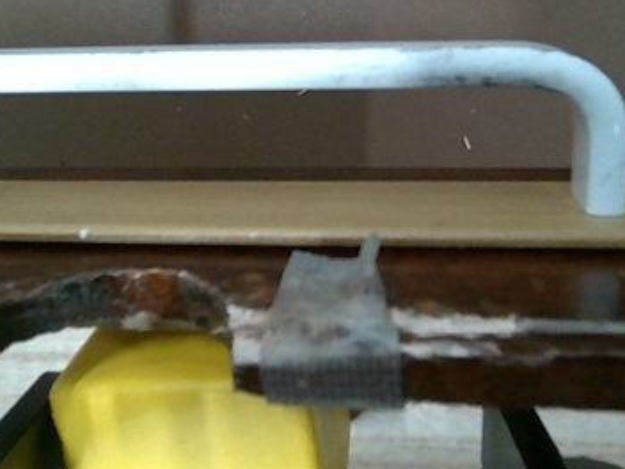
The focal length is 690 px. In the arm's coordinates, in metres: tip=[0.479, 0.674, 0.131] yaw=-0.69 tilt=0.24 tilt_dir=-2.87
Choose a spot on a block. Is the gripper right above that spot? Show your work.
Block: at (196, 450)
Where the gripper would land: (287, 393)
Error right in the image ≈ -0.010 m
Error up in the image ≈ 0.014 m (as if seen from straight overhead; perspective puts the point's pixel below the landing spot)
Image right, in the arm's axes = (cos(yaw), sin(yaw)) = (cos(-0.69), sin(-0.69)) = (0.771, -0.637)
Image up, in the arm's axes = (-sin(yaw), cos(yaw)) = (0.637, 0.771)
Move = error right × image right + error up × image up = -0.010 × (0.771, -0.637) + 0.014 × (0.637, 0.771) = (0.001, 0.017) m
New position = tip + move = (0.479, 0.674) + (0.001, 0.017) = (0.480, 0.691) m
Distance to move = √(0.001² + 0.017²) = 0.017 m
Lined up (within 0.02 m)? 0.017 < 0.02, so yes
